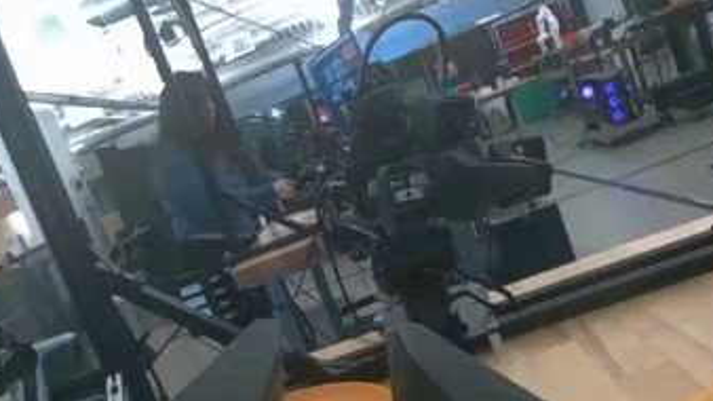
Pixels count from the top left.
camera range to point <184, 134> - 233 centimeters
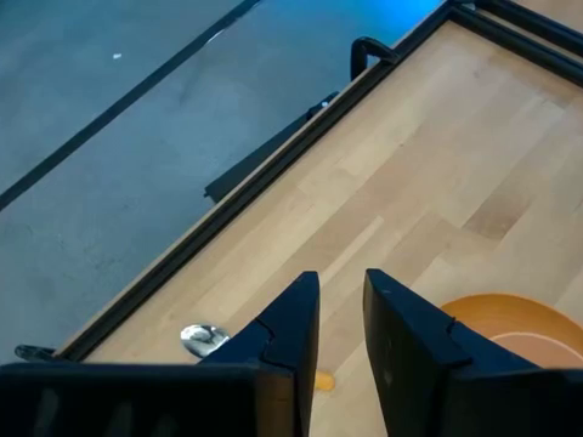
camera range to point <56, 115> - 186 centimeters
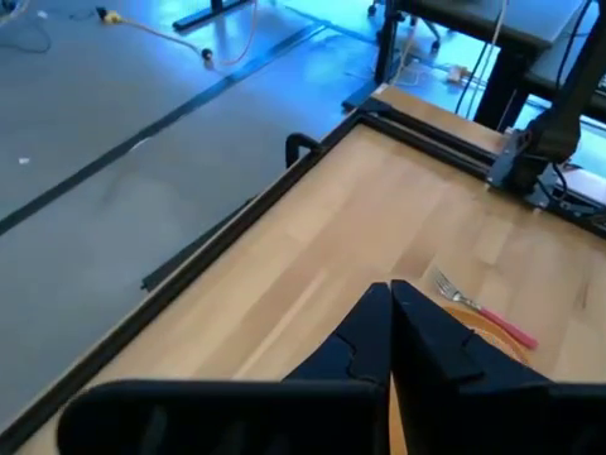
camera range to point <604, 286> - 67 centimeters
